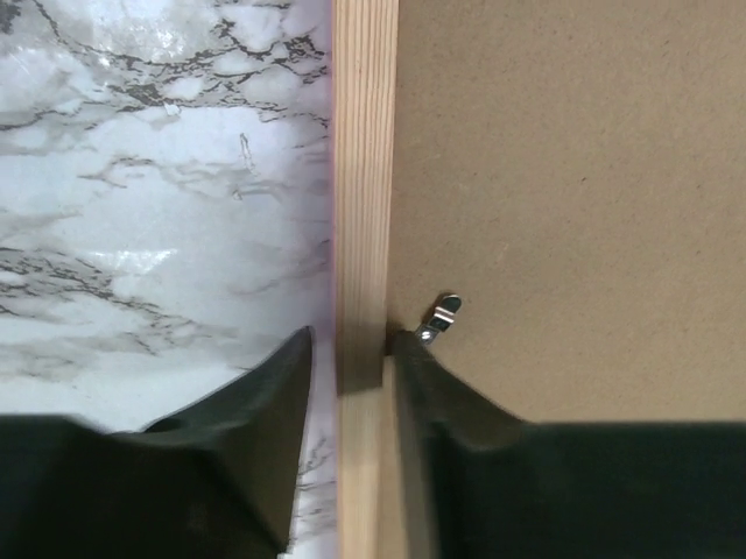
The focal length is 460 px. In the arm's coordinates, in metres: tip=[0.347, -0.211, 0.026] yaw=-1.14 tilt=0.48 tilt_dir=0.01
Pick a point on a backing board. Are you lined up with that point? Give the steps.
Backing board: pixel (560, 175)
Where the gripper would land: (356, 342)
Gap right in the image ≈ 0.069 m
Gap up in the image ≈ 0.049 m
Image right, in the arm's axes = (cos(yaw), sin(yaw)) = (cos(-1.14), sin(-1.14)) = (0.418, -0.909)
Image up, in the arm's axes = (-sin(yaw), cos(yaw)) = (0.909, 0.418)
Move = gap right × image right + gap up × image up = 0.069 × (0.418, -0.909) + 0.049 × (0.909, 0.418) = (0.073, -0.042) m
New position = tip + move = (0.347, -0.211) + (0.073, -0.042) = (0.420, -0.253) m
Distance to move = √(0.073² + (-0.042)²) = 0.084 m
Lined up (within 0.02 m)? 0.084 ≥ 0.02, so no
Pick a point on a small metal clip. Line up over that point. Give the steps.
Small metal clip: pixel (441, 317)
Where the gripper would land: (356, 342)
Gap right in the image ≈ 0.032 m
Gap up in the image ≈ 0.001 m
Image right, in the arm's axes = (cos(yaw), sin(yaw)) = (cos(-1.14), sin(-1.14)) = (0.418, -0.909)
Image up, in the arm's axes = (-sin(yaw), cos(yaw)) = (0.909, 0.418)
Move = gap right × image right + gap up × image up = 0.032 × (0.418, -0.909) + 0.001 × (0.909, 0.418) = (0.014, -0.029) m
New position = tip + move = (0.347, -0.211) + (0.014, -0.029) = (0.361, -0.240) m
Distance to move = √(0.014² + (-0.029)²) = 0.032 m
Lined up before moving (within 0.02 m)? 0.032 ≥ 0.02, so no
